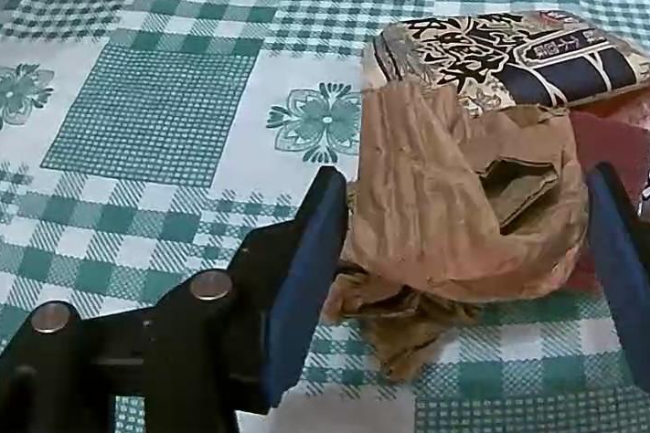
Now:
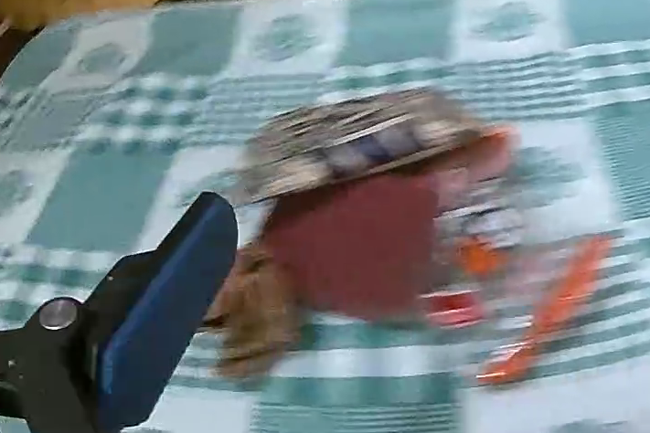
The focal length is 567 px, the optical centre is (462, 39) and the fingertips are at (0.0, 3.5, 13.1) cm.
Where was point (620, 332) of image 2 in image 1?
out of view
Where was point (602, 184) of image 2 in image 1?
out of view
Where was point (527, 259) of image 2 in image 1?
out of view
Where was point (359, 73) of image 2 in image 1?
out of view
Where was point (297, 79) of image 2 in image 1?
out of view
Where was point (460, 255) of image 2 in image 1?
out of view
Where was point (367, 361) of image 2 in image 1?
[553, 337]
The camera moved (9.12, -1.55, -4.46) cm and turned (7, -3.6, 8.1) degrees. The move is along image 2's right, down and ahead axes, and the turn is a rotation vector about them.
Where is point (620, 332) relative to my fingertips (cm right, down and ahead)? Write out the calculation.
Same point in image 1: out of view, so can't triangulate
Estimated depth ≈ 20.0 cm
Right of the camera ≈ 6.3 cm
Down from the camera ≈ 11.8 cm
From the fingertips = (right, down, depth) − fingertips = (6.3, 11.8, 20.0) − (0.0, 3.5, 13.1) = (6.3, 8.3, 6.9) cm
Between the fingers? no
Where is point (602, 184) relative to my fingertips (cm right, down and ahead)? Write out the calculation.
Same point in image 1: out of view, so can't triangulate
Estimated depth ≈ 27.4 cm
Right of the camera ≈ 7.0 cm
Down from the camera ≈ 7.3 cm
From the fingertips = (right, down, depth) − fingertips = (7.0, 7.3, 27.4) − (0.0, 3.5, 13.1) = (7.0, 3.8, 14.3) cm
Between the fingers? no
